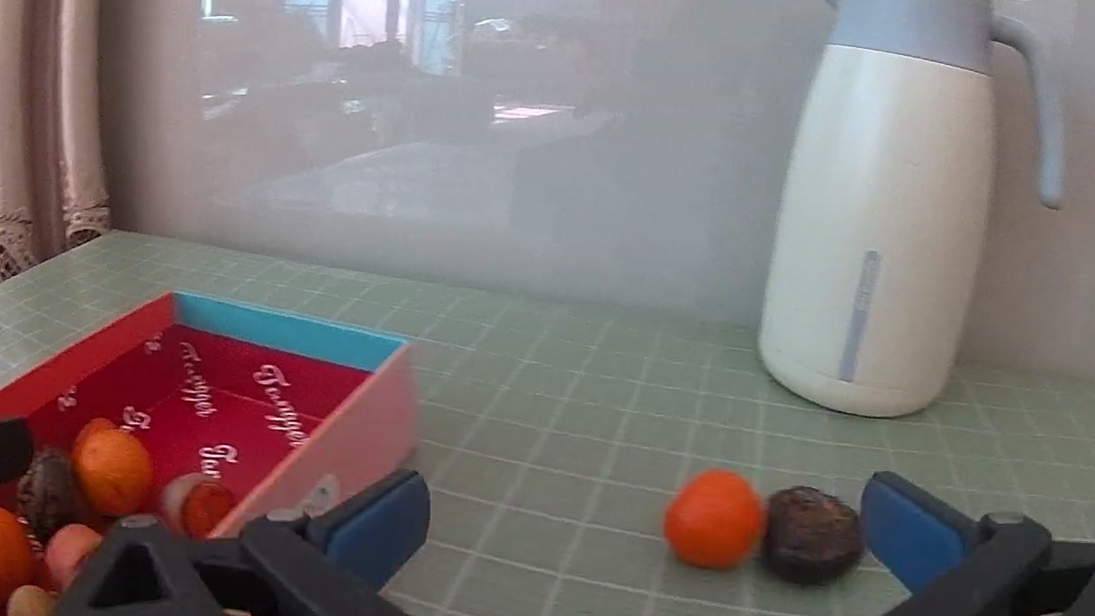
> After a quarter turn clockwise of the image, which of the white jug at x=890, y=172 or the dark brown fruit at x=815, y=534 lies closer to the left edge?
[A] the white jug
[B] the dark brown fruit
[B]
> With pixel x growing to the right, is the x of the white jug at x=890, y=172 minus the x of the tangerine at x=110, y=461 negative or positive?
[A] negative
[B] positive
[B]
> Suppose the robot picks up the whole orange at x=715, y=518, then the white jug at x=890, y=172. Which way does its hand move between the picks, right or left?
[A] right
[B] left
[A]
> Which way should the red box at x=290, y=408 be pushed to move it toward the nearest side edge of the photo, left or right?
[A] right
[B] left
[B]
